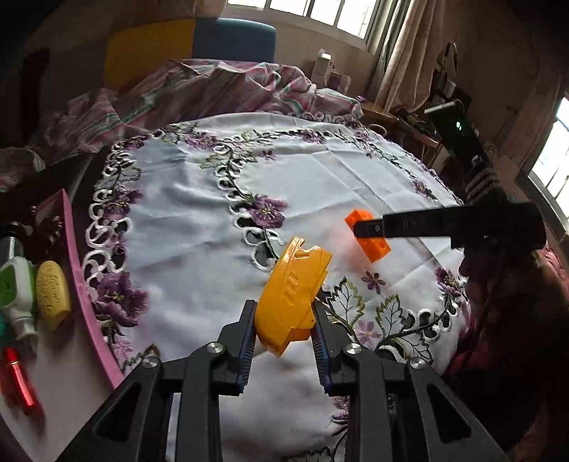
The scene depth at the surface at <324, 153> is 40.6 centimetres.
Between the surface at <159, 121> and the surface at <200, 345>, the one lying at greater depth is the surface at <159, 121>.
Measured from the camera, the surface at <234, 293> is 18.3 centimetres away.
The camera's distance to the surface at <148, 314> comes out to 14.9 centimetres.
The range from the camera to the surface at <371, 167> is 42.0 centimetres.
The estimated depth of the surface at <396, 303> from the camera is 20.8 centimetres.
